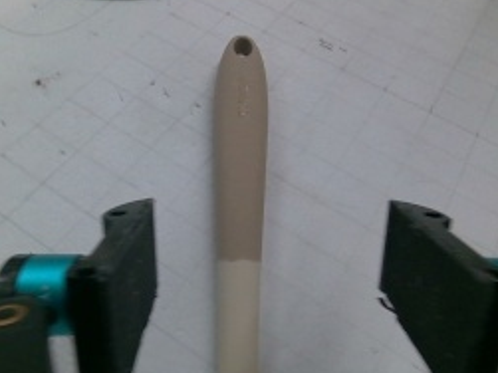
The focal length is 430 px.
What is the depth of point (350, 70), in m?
0.221
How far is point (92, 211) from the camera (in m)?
0.169
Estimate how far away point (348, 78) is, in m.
0.218
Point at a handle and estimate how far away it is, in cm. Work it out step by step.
Location: (239, 221)
Endpoints: (215, 243), (260, 243)
Span in pixels = 260 - 215 = 45 px
True span ≈ 1.7 cm
Depth = focal length * true span / span in pixels = 430 * 1.7 / 45 = 16.2 cm
